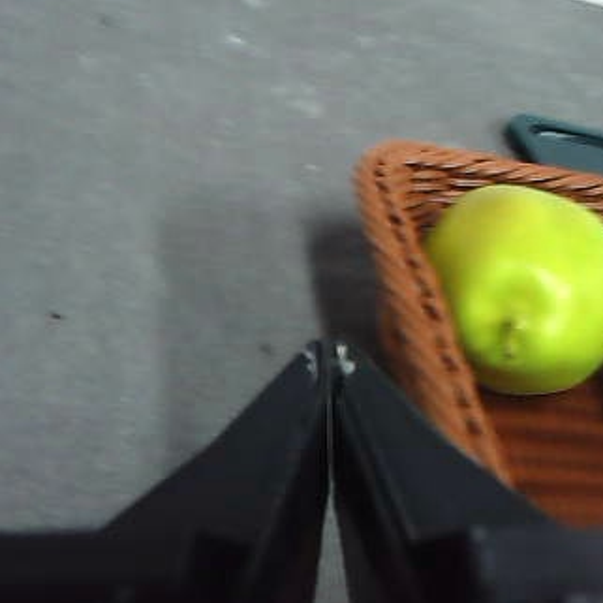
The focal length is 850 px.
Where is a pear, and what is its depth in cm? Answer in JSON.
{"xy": [526, 288], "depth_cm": 25.8}
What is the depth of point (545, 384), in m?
0.273
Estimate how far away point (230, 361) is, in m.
0.294
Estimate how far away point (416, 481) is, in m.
0.087
